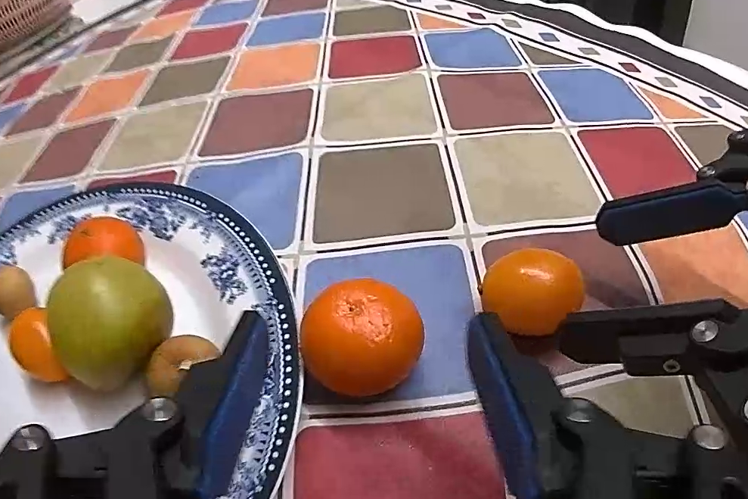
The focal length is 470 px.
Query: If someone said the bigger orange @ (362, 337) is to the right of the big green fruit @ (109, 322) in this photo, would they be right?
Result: yes
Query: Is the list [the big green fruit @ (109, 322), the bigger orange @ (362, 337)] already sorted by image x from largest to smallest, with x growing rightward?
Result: no
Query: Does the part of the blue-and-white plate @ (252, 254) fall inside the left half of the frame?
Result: yes
